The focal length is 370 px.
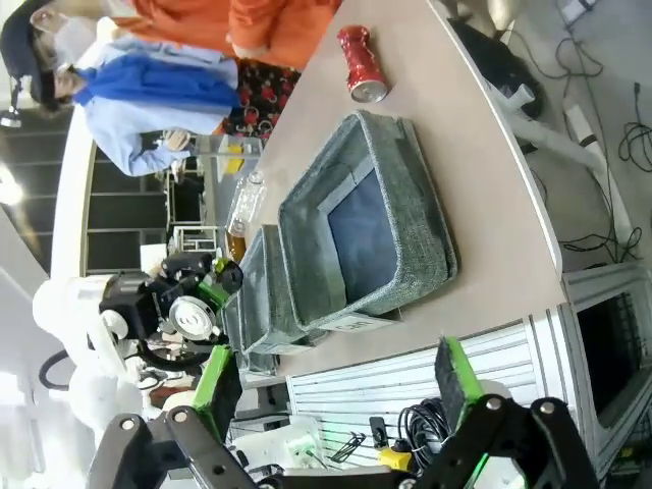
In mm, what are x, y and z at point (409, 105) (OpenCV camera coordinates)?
(109, -193, 452)

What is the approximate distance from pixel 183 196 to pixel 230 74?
5.003m

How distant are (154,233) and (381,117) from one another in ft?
20.703

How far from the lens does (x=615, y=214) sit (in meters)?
0.781

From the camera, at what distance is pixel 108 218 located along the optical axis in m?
5.760

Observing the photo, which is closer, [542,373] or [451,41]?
[451,41]

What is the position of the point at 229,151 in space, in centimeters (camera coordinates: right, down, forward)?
(-105.2, -110.0, 382.9)

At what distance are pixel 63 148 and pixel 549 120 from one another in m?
7.250

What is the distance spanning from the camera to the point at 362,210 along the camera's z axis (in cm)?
54.9

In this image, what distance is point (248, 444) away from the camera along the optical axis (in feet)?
3.318

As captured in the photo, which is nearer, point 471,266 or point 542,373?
point 471,266

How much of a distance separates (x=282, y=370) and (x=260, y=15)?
33.01 inches

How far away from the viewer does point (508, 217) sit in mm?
332

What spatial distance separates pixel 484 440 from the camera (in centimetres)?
8.2

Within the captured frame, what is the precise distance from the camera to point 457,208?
39.2cm

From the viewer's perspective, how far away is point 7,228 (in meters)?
2.445

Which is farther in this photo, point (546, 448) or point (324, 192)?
point (324, 192)
